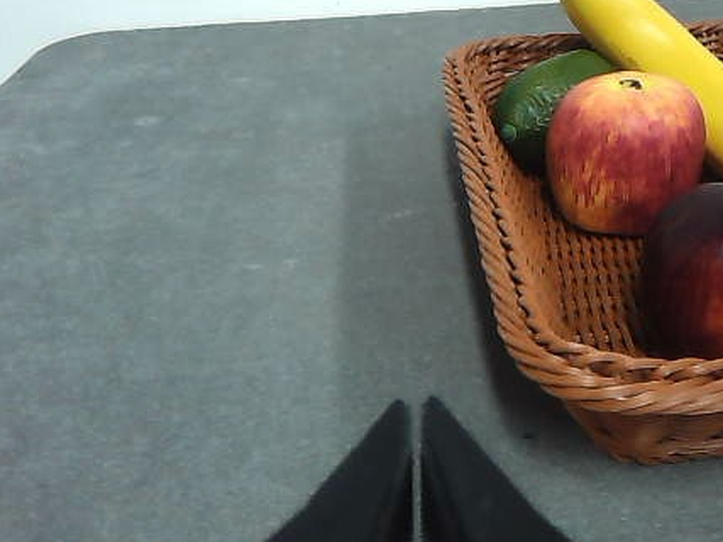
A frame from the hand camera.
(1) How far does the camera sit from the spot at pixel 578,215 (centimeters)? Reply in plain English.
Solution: 34.4 cm or so.
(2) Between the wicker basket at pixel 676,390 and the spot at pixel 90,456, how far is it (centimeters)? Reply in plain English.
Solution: Just about 20.0 cm.
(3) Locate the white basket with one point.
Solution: I can't see the white basket here.
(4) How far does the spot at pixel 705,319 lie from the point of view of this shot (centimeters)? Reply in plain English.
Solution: It's about 25.6 cm away.
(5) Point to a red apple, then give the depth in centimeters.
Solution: 623,149, 31.3 cm
